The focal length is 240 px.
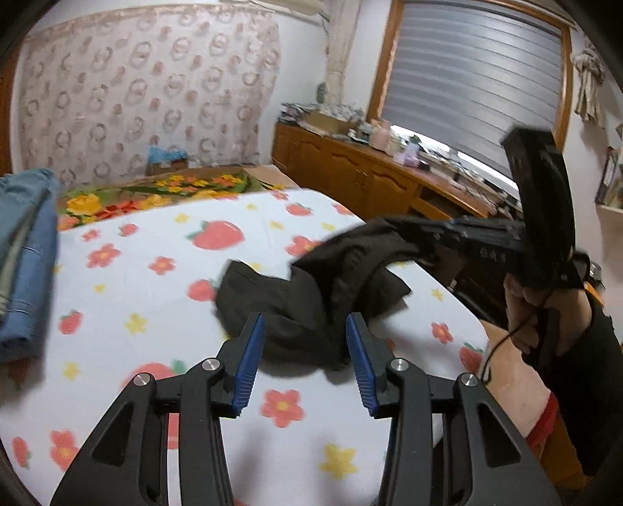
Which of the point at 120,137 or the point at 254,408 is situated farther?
the point at 120,137

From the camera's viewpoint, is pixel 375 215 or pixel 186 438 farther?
pixel 375 215

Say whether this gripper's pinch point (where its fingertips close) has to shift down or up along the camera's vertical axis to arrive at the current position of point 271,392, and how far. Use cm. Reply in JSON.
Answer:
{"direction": "down", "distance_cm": 6.9}

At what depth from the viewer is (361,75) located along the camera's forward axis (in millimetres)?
1554

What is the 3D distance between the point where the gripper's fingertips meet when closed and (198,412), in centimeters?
8.3

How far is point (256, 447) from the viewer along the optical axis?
13.2cm

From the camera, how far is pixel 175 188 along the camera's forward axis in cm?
101.6

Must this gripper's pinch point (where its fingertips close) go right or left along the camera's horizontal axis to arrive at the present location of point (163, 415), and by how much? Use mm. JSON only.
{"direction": "left", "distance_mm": 48}

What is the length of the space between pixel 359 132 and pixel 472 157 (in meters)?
0.890

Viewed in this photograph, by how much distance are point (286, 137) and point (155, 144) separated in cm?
112.1

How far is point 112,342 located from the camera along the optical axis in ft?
0.528

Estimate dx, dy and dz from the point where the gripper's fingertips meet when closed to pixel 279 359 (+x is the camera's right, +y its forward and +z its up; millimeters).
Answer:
(-22, 62, -46)

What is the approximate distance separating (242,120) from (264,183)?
0.997 m

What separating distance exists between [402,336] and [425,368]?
0.149 feet

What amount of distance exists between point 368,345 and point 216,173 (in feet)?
4.539

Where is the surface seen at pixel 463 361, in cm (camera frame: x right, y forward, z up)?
(18.4, 21.9, -11.4)

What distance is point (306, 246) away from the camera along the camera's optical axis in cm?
34.0

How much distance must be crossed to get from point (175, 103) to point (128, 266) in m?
1.837

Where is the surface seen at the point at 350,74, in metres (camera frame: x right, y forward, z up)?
(0.393, 1.615, 1.654)

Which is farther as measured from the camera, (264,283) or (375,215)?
(375,215)

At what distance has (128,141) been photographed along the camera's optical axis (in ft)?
4.272

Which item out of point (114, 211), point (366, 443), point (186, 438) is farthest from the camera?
point (114, 211)

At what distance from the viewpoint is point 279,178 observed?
1.346 m

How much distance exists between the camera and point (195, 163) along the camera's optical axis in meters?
1.754

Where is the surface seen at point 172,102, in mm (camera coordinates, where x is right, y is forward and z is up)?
(-1020, 1331, 1232)

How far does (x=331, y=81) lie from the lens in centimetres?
166.0

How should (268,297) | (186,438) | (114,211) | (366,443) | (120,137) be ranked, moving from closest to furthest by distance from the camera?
(186,438)
(366,443)
(268,297)
(114,211)
(120,137)
